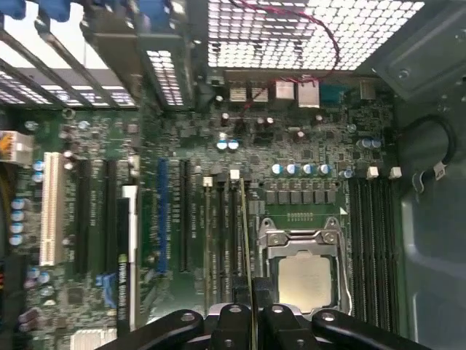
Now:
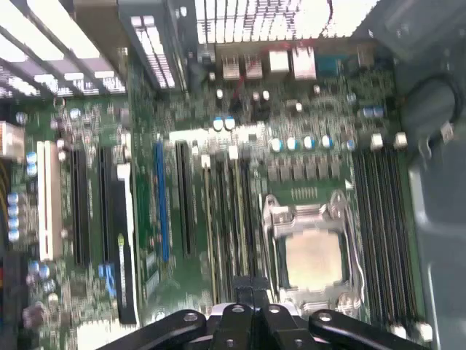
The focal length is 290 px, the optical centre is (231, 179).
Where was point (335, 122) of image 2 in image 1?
[334, 150]
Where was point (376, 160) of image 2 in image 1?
[370, 190]
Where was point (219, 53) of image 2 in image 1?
[228, 78]
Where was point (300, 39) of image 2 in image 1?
[306, 69]
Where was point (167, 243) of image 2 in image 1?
[164, 256]
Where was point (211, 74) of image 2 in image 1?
[218, 97]
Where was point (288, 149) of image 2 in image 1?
[288, 174]
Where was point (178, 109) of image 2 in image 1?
[184, 127]
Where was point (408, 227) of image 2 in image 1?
[397, 256]
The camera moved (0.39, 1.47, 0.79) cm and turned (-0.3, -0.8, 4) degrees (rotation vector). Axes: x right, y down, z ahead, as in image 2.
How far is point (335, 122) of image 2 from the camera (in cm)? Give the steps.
In image 1: (334, 150)
Lens distortion: small
With the camera's turn undone = (334, 150) rotated by (0.3, 0.8, -4) degrees = (336, 141)
Parallax in y = 141 − 122 = 19 px
Pixels from centre = 141 − 179 = -38 px
Depth = (focal length × move down − pixels from centre × move ahead) ÷ parallax = (290 × 1.47 − (-38) × 0.79) ÷ 19 = (426.3 − (-30.02)) ÷ 19 = 456.32 ÷ 19 = 24.0 cm
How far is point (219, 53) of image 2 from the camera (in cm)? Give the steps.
In image 1: (228, 78)
Lens distortion: small
With the camera's turn undone = (228, 78) rotated by (0.3, 0.8, -4) degrees = (225, 77)
Parallax in y = 77 − 53 = 24 px
Pixels from centre = 77 − 179 = -102 px
Depth = (focal length × move down − pixels from centre × move ahead) ÷ parallax = (290 × 1.47 − (-102) × 0.79) ÷ 24 = (426.3 − (-80.58)) ÷ 24 = 506.88 ÷ 24 = 21.1 cm
